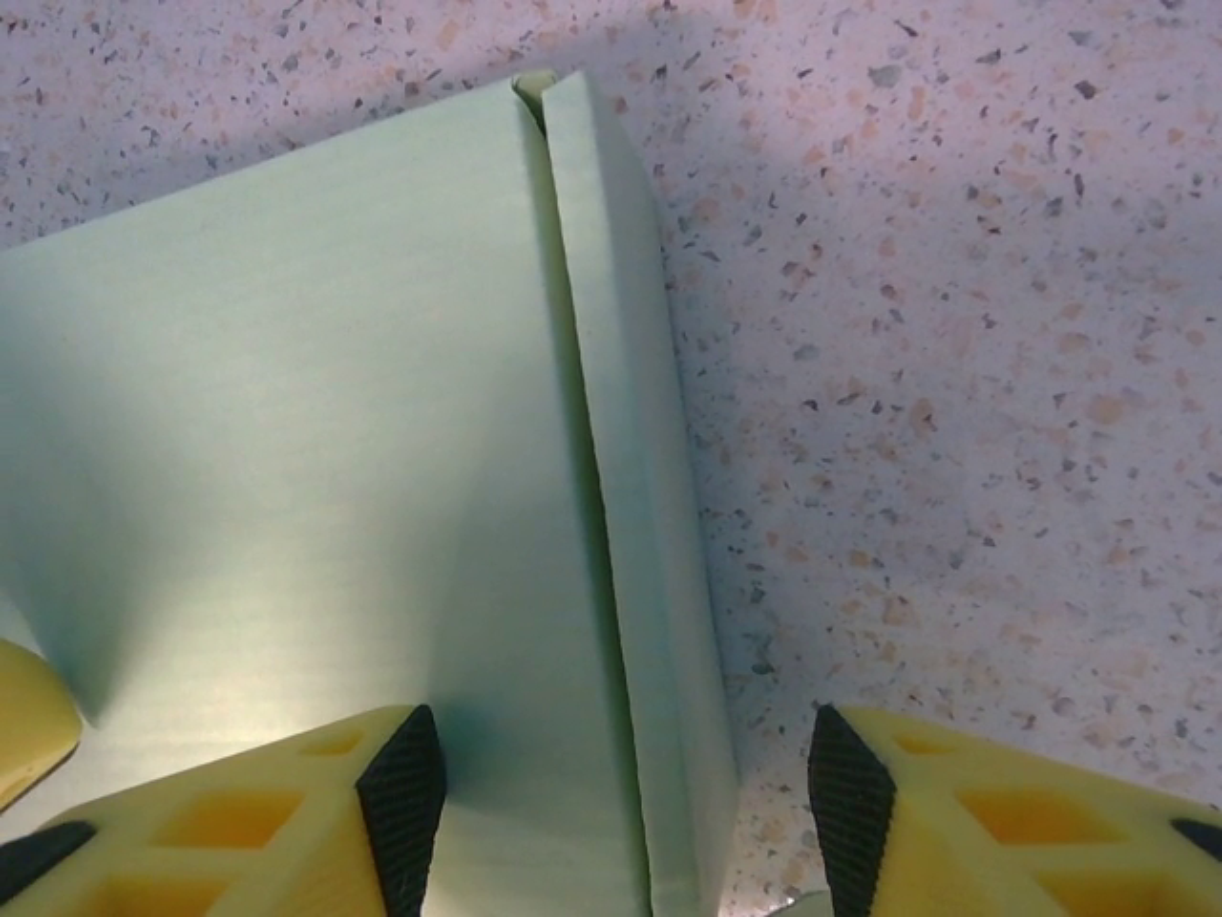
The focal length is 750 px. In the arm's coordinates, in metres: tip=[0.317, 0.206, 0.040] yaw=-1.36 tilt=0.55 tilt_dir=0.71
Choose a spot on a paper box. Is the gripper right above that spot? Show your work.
Paper box: at (346, 444)
Spot straight below the gripper: (625, 744)
Gap right in the image ≈ -0.033 m
Gap up in the image ≈ 0.038 m
Image right, in the arm's axes = (cos(yaw), sin(yaw)) = (cos(-1.36), sin(-1.36)) = (0.209, -0.978)
Image up, in the arm's axes = (-sin(yaw), cos(yaw)) = (0.978, 0.209)
Move = gap right × image right + gap up × image up = -0.033 × (0.209, -0.978) + 0.038 × (0.978, 0.209) = (0.030, 0.040) m
Target = tip + move = (0.317, 0.206) + (0.030, 0.040) = (0.347, 0.246) m
Length of the move = √(0.030² + 0.040²) = 0.050 m
Lined up (within 0.02 m)? 0.050 ≥ 0.02, so no
